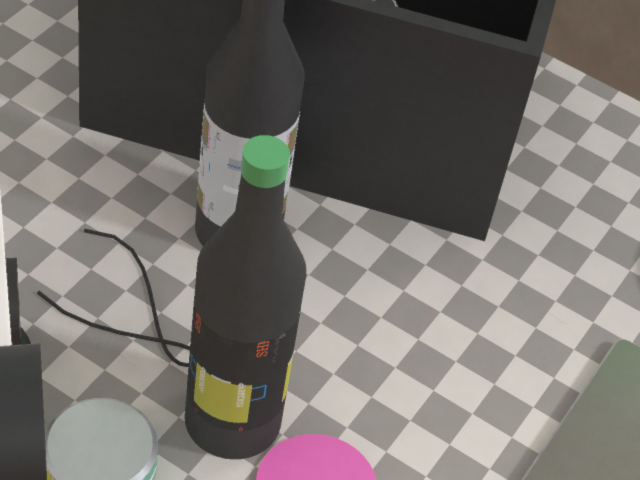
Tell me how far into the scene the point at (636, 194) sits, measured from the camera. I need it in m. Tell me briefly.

Estimated at 1.39 metres.

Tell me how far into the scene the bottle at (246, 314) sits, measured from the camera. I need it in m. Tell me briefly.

Estimated at 1.02 metres.

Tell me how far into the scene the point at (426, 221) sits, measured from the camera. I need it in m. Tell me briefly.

Estimated at 1.33 metres.

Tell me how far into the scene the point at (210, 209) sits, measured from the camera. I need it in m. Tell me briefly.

Estimated at 1.25 metres.

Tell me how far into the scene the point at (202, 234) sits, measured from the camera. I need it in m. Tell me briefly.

Estimated at 1.28 metres.

